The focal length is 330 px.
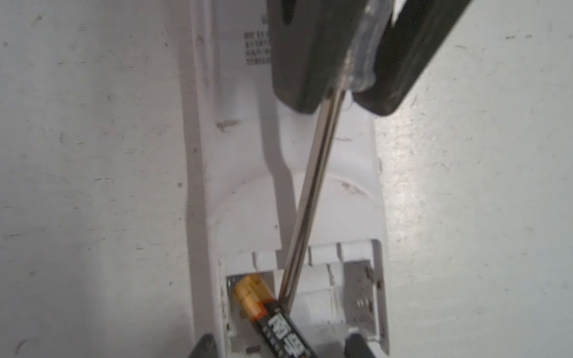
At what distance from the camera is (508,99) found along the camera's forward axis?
0.399 ft

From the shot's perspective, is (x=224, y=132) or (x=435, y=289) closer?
(x=224, y=132)

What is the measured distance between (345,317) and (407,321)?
1.17 inches

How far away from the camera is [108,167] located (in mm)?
108

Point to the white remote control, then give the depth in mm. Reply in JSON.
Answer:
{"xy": [229, 147], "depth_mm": 96}

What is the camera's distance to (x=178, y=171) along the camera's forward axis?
0.364 ft

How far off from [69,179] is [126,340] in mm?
54

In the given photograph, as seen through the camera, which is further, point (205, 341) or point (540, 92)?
point (540, 92)

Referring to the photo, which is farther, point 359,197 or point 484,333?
point 484,333

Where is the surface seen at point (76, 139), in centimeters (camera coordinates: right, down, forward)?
(-7.0, -1.2, 10.7)

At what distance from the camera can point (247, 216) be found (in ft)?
0.322

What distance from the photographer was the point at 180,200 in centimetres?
11.1

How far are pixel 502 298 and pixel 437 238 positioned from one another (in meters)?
0.031

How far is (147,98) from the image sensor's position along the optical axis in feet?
0.358

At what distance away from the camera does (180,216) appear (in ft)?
0.366

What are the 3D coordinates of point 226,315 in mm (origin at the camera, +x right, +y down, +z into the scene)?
(-17, 37, 96)

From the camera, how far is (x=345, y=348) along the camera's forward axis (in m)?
0.100

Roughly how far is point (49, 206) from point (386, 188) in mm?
115
